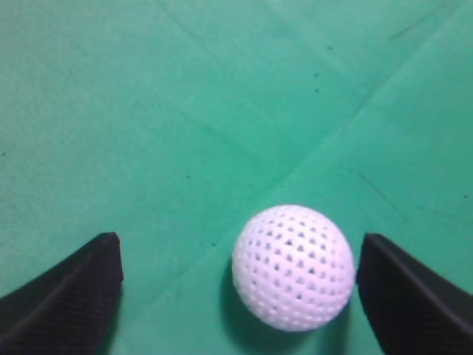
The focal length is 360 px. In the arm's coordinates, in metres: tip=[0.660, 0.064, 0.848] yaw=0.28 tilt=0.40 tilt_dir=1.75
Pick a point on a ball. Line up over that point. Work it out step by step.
Ball: at (293, 267)
Where the gripper would land: (243, 260)
Offset right in the picture ≈ 0.015 m
Offset up in the picture ≈ 0.001 m
Picture right, in the arm's axes = (cos(yaw), sin(yaw)) = (cos(0.28), sin(0.28)) = (0.961, 0.276)
Picture up, in the arm's axes = (-sin(yaw), cos(yaw)) = (-0.276, 0.961)
Move = offset right × picture right + offset up × picture up = 0.015 × (0.961, 0.276) + 0.001 × (-0.276, 0.961) = (0.014, 0.005) m
Goal = tip + move = (0.660, 0.064) + (0.014, 0.005) = (0.674, 0.069) m
Length of the move = √(0.014² + 0.005²) = 0.015 m
Lined up already (within 0.02 m)? 0.015 < 0.02, so yes
